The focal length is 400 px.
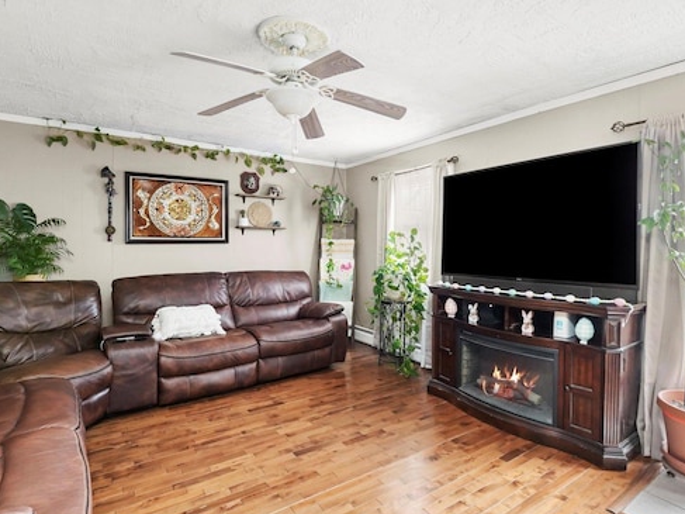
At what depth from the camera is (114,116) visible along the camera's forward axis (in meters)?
3.73

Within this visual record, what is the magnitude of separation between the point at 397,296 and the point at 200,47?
305 centimetres

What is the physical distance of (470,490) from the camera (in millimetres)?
2138

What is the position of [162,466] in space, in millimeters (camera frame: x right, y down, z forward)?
(-1047, 1234, 2505)

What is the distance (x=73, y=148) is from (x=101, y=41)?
6.94 feet

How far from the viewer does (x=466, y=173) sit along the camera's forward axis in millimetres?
3395

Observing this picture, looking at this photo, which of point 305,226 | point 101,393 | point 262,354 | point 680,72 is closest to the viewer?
point 680,72

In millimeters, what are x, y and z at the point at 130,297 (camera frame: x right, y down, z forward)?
(-1961, 376, 3944)

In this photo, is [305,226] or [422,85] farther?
[305,226]

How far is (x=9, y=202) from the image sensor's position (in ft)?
12.6

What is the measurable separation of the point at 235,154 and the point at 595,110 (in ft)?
12.2

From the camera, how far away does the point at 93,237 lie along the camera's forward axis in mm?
4190

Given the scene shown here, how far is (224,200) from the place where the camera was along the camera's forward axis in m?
4.79

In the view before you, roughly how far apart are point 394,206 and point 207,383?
8.83 feet

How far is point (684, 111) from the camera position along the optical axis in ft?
7.35

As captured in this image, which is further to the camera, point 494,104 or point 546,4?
point 494,104

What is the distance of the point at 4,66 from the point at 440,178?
135 inches

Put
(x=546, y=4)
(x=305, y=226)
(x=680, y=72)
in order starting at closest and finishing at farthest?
(x=546, y=4)
(x=680, y=72)
(x=305, y=226)

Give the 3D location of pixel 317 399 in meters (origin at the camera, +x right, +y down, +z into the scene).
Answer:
(-0.20, 1.21, 3.48)

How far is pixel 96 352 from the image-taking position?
128 inches

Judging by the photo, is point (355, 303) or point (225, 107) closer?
point (225, 107)

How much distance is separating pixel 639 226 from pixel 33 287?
4.53 m

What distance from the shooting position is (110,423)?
3.15 metres
